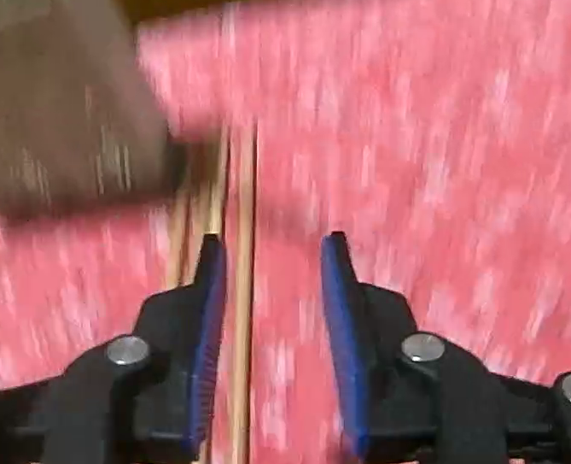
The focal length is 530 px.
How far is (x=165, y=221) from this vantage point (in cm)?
28.0

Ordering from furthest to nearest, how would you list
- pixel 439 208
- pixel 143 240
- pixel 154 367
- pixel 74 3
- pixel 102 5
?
1. pixel 143 240
2. pixel 439 208
3. pixel 102 5
4. pixel 74 3
5. pixel 154 367

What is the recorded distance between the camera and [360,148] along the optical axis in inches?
11.02

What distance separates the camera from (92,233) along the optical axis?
286 millimetres

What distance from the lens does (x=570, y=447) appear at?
64 millimetres

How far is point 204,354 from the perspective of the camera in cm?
8.9

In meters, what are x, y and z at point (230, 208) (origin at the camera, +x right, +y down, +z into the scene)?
(-0.029, -0.012, 0.276)

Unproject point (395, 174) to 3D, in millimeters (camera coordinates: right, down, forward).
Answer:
(56, -28, 265)

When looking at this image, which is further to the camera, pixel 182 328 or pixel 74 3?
pixel 74 3

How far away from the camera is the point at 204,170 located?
293 millimetres

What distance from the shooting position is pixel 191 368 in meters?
0.085

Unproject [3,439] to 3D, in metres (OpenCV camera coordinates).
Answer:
(-0.043, 0.035, 0.070)

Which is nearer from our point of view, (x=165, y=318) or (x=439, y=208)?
(x=165, y=318)

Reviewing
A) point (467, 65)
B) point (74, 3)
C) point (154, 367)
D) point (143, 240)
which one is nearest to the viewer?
point (154, 367)

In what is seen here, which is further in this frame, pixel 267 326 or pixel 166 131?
pixel 166 131

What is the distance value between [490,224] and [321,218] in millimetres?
82

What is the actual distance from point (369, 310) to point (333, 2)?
0.321 m

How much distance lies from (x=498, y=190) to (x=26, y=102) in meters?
0.233

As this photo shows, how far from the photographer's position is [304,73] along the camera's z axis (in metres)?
0.325

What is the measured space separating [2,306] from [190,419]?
243 mm

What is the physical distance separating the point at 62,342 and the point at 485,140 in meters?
0.243

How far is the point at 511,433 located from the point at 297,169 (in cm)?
22.2

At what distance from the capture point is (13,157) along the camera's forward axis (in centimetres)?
25.4
